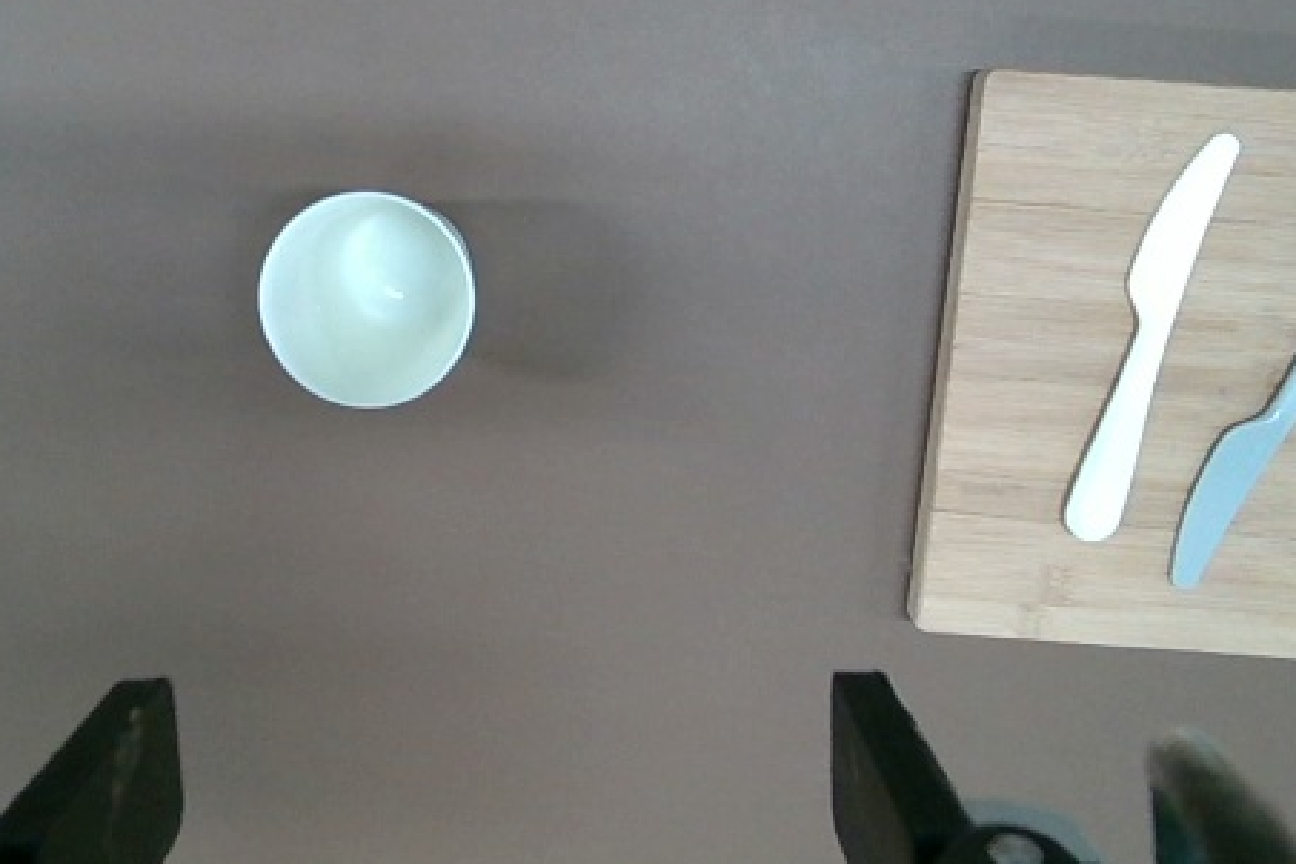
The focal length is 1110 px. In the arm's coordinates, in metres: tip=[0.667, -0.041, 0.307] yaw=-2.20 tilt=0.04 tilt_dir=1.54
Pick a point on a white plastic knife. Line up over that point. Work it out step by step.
White plastic knife: at (1177, 233)
Going straight down, the gripper lands at: (567, 329)
Gap right in the image ≈ 0.245 m
Gap up in the image ≈ 0.040 m
Image right, in the arm's axes = (cos(yaw), sin(yaw)) = (cos(-2.20), sin(-2.20)) = (-0.589, -0.808)
Image up, in the arm's axes = (-sin(yaw), cos(yaw)) = (0.808, -0.589)
Move = gap right × image right + gap up × image up = 0.245 × (-0.589, -0.808) + 0.040 × (0.808, -0.589) = (-0.112, -0.222) m
Goal = tip + move = (0.667, -0.041) + (-0.112, -0.222) = (0.555, -0.263) m
Distance to move = √((-0.112)² + (-0.222)²) = 0.249 m
Lined up before the move (within 0.02 m)? 0.249 ≥ 0.02, so no
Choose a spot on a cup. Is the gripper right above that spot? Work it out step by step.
Cup: at (370, 270)
Going straight down, the gripper lands at: (567, 329)
Gap right in the image ≈ -0.082 m
Gap up in the image ≈ 0.026 m
Image right, in the arm's axes = (cos(yaw), sin(yaw)) = (cos(-2.20), sin(-2.20)) = (-0.589, -0.808)
Image up, in the arm's axes = (-sin(yaw), cos(yaw)) = (0.808, -0.589)
Move = gap right × image right + gap up × image up = -0.082 × (-0.589, -0.808) + 0.026 × (0.808, -0.589) = (0.069, 0.051) m
Goal = tip + move = (0.667, -0.041) + (0.069, 0.051) = (0.736, 0.010) m
Distance to move = √(0.069² + 0.051²) = 0.086 m
Lined up (within 0.02 m)? 0.086 ≥ 0.02, so no
